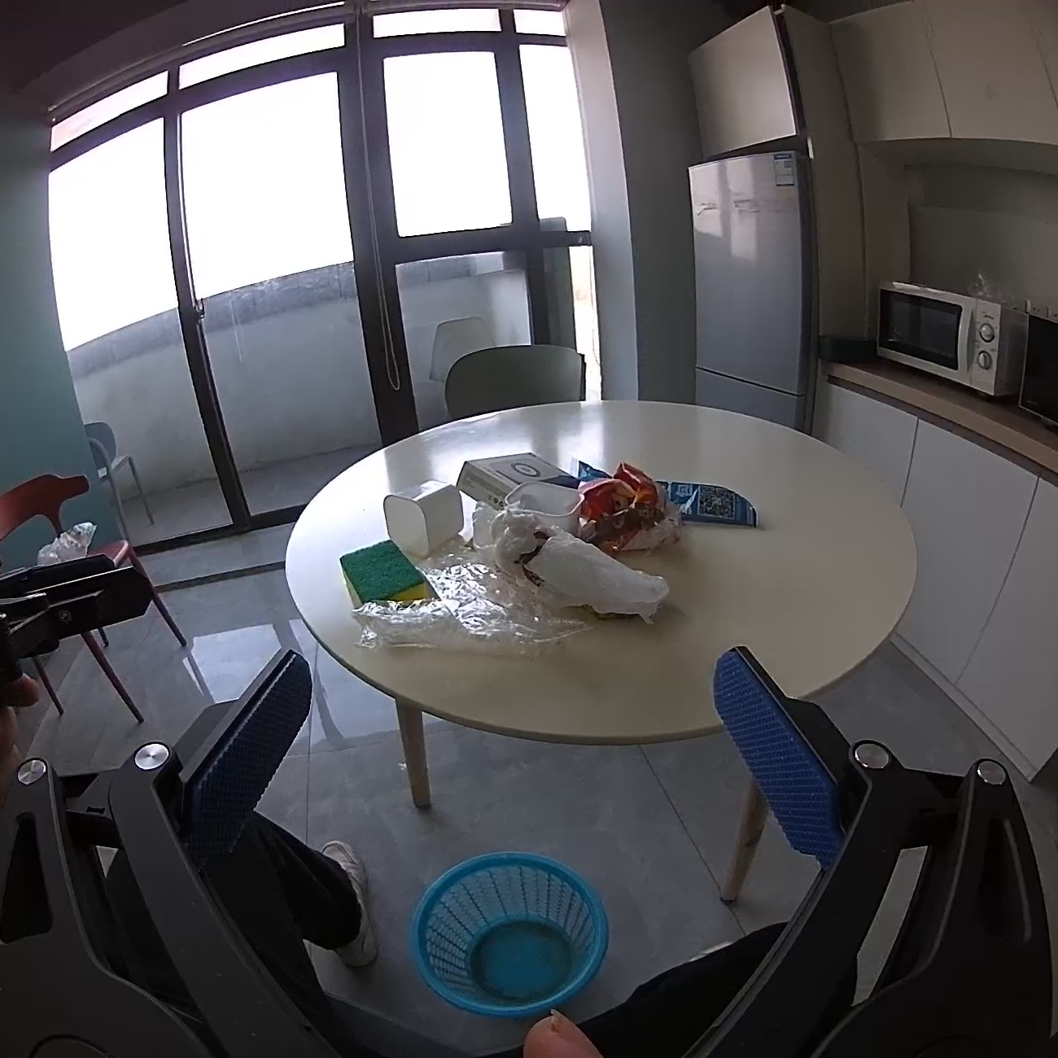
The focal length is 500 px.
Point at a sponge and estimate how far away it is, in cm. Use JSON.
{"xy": [382, 574], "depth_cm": 43.7}
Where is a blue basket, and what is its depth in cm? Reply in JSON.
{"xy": [508, 934], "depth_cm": 56.8}
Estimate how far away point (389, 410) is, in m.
2.252
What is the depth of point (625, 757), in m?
1.018
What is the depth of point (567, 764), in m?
1.010
